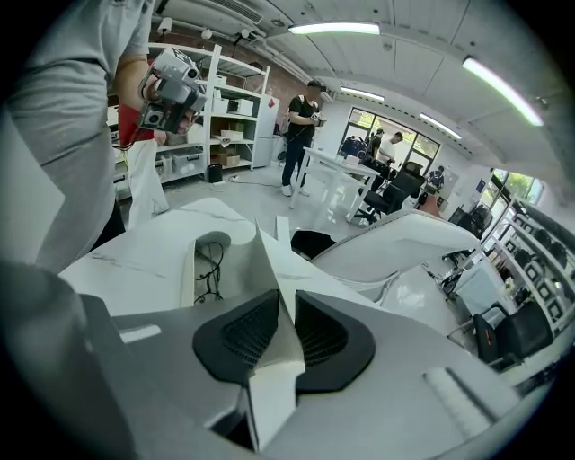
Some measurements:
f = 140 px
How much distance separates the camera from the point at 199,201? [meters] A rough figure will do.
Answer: 0.26 meters.
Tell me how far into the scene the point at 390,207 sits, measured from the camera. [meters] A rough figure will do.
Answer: 1.47 meters.
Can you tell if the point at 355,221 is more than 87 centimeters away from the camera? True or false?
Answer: True.
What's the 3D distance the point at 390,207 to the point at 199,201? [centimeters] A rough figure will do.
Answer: 193 centimeters.
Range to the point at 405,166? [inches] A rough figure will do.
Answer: 59 inches.
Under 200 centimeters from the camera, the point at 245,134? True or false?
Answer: False.
